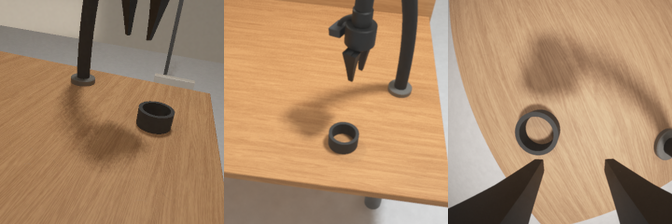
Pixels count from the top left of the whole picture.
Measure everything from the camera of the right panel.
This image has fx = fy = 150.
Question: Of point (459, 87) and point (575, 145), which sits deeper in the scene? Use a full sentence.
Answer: Measured from the camera, the farther of point (459, 87) and point (575, 145) is point (459, 87).

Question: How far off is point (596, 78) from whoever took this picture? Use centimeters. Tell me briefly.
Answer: Point (596, 78) sits 32.5 cm from the camera.

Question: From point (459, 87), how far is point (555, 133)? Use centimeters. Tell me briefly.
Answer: The estimated distance from point (555, 133) to point (459, 87) is 141.0 cm.

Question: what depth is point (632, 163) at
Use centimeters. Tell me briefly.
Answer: The range from the camera to point (632, 163) is 34.1 cm.

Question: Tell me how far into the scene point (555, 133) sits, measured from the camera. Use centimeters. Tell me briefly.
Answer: The distance between the lens and point (555, 133) is 29.9 cm.

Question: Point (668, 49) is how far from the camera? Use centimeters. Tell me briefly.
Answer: The depth at point (668, 49) is 29.5 cm.

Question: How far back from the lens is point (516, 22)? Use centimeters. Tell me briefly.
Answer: Along the camera's viewing axis, point (516, 22) is 32.4 cm out.

